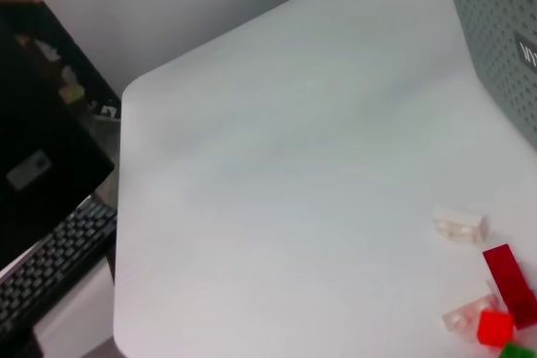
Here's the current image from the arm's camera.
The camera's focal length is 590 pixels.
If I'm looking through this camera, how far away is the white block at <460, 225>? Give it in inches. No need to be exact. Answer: 14 inches
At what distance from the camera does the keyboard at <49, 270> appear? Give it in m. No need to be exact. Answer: 0.80 metres
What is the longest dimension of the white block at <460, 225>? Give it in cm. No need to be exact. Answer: 3 centimetres
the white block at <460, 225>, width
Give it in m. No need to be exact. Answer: 0.02 metres
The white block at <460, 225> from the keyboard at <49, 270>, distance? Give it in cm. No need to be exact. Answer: 64 centimetres
